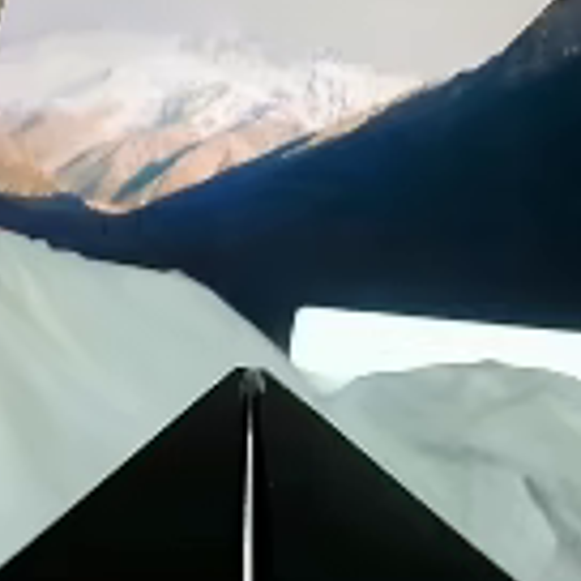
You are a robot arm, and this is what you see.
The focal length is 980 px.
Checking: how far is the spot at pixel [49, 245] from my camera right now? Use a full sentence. The spot at pixel [49, 245] appears at a camera distance of 59.0 centimeters.
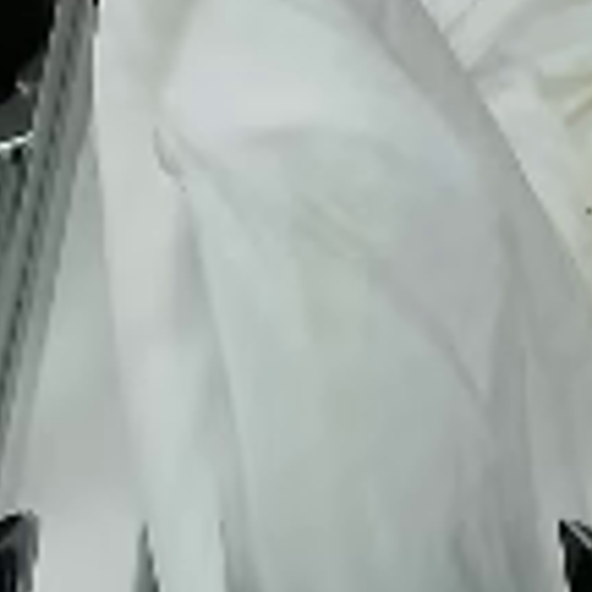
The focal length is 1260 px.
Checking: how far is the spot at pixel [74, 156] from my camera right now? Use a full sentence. The spot at pixel [74, 156] appears at a camera distance of 66.0 centimeters.
